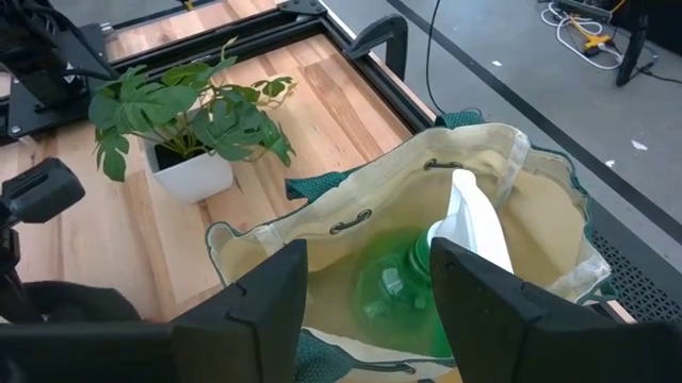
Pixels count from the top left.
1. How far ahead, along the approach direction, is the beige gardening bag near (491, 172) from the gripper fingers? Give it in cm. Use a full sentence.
The forward offset of the beige gardening bag near (491, 172) from the gripper's fingertips along the tool axis is 12.3 cm.
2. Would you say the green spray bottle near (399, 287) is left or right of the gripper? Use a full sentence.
The lateral correction needed for the green spray bottle near (399, 287) is to the right.
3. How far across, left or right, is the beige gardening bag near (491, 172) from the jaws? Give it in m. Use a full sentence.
The side offset from the fingertips to the beige gardening bag near (491, 172) works out to 0.090 m right.
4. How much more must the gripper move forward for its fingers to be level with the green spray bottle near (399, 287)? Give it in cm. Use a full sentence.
Depth-wise, along the approach, the green spray bottle near (399, 287) lies in front of the fingers by 9.8 cm.
